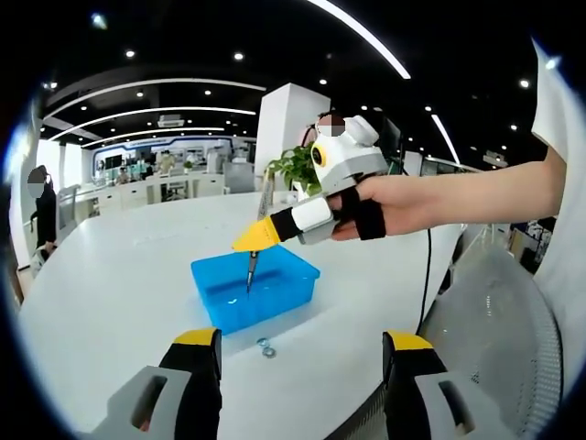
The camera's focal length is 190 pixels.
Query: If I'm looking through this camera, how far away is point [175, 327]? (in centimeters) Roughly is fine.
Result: 20 cm
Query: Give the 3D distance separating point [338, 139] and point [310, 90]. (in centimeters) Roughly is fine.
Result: 342 cm
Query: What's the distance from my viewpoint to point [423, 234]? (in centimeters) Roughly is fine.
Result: 73 cm
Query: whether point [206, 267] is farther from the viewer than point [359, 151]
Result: yes
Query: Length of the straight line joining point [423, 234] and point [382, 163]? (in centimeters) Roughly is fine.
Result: 71 cm
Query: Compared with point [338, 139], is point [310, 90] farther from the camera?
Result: yes
